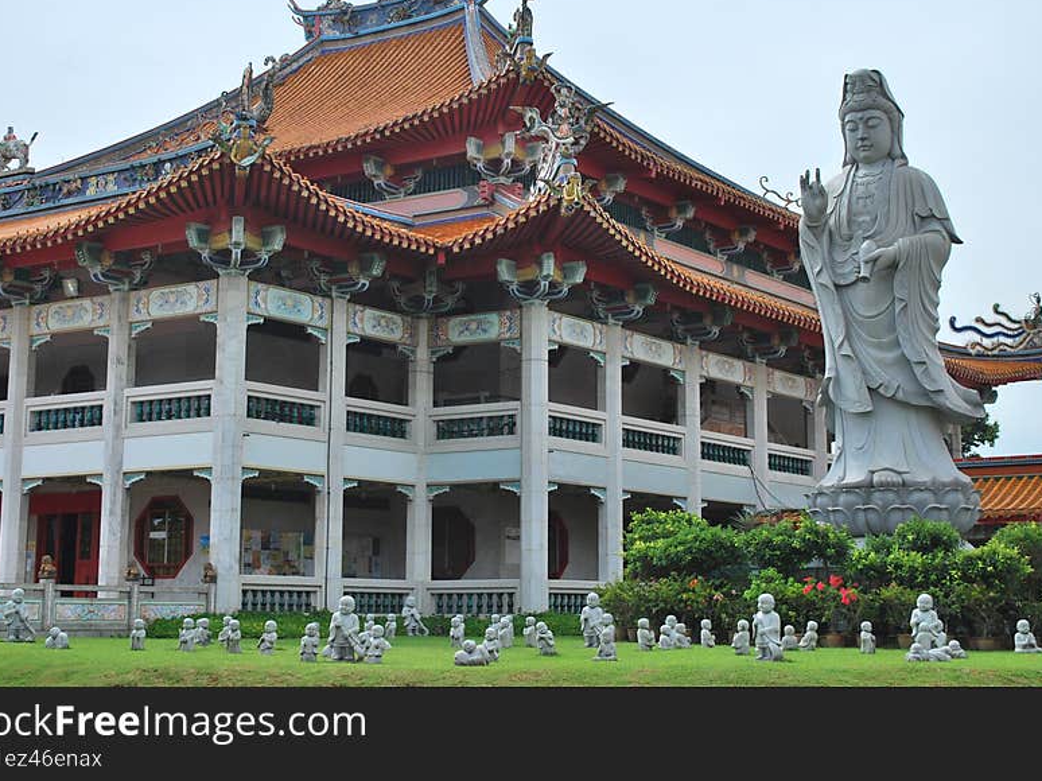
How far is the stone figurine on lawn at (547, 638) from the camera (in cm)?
1689.1
